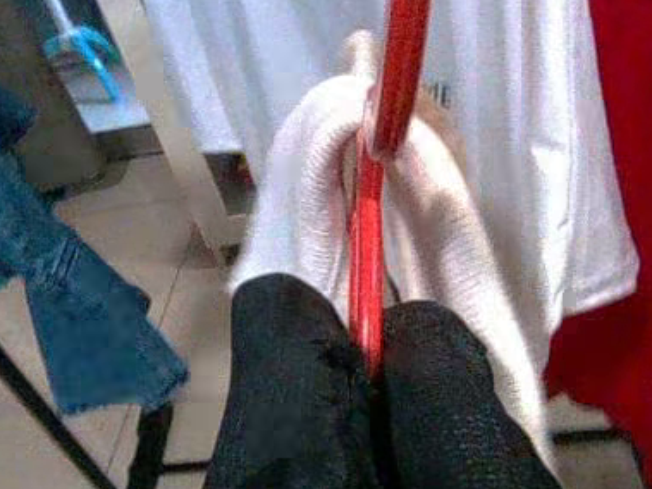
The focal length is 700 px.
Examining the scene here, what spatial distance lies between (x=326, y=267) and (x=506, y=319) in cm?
3.2

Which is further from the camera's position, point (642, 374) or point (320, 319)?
point (642, 374)

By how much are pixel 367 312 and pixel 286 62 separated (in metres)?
0.433

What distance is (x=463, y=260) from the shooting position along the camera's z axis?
0.119 m

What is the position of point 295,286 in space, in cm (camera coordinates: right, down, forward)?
(-0.4, 0.6, 9.4)

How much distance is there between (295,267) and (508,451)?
0.208ft

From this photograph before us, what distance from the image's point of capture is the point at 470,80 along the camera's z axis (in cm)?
41.2

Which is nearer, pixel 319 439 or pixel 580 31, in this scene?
pixel 319 439

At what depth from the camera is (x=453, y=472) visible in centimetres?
6.2

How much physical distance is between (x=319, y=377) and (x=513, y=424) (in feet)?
0.066

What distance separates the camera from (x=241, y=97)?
22.76 inches

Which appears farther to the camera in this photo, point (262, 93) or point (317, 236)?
point (262, 93)

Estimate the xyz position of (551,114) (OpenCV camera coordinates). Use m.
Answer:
(0.122, -0.070, 0.378)

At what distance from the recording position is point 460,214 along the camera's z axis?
0.120m

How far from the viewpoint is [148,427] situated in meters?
1.016

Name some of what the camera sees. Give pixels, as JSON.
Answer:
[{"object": "red hanger", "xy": [396, 61]}]

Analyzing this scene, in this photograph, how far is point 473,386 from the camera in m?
0.073

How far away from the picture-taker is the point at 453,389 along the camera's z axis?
0.237ft
